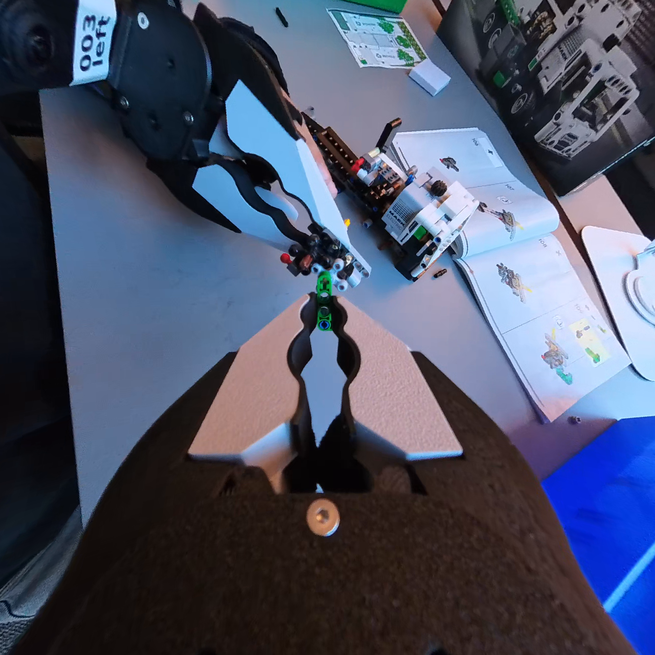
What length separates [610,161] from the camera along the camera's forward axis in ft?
1.167

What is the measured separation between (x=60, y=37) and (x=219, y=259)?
14.0 centimetres

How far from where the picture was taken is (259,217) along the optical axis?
0.171 meters

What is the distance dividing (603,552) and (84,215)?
1.367 feet

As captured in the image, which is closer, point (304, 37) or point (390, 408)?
point (390, 408)

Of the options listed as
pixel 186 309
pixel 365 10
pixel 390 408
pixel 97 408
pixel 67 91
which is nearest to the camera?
pixel 390 408

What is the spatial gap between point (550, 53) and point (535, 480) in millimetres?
558

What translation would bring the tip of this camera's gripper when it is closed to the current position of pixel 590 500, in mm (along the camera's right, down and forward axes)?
(194, 142, 50)

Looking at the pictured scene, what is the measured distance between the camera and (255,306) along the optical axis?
0.768 feet

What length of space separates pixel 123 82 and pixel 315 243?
0.140 meters

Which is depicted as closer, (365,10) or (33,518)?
(33,518)

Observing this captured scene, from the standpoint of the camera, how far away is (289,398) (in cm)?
7.8

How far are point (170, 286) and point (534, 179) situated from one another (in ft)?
1.673

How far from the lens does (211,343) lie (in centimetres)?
21.5

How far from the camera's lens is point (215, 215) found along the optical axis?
178mm

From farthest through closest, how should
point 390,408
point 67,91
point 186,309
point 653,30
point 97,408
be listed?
point 653,30
point 67,91
point 186,309
point 97,408
point 390,408

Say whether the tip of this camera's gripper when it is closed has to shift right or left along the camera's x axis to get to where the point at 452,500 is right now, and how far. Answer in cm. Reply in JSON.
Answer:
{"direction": "right", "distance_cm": 2.6}

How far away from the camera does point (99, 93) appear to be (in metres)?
0.250

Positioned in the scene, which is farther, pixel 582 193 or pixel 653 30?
pixel 582 193

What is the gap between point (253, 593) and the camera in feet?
0.135

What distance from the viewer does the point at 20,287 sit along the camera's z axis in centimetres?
18.3

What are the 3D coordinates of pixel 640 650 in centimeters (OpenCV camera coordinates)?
(26.4, 27.3, 23.2)

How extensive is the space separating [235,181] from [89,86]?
0.730 ft

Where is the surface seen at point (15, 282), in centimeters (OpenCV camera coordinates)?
(-20.6, -3.0, 18.1)

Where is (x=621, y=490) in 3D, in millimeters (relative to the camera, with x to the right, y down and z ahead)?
(212, 118, 199)

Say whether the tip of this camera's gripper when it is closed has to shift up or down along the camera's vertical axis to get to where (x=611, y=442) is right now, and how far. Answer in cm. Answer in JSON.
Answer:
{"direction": "down", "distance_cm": 12.6}

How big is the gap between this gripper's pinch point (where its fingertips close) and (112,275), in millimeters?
176
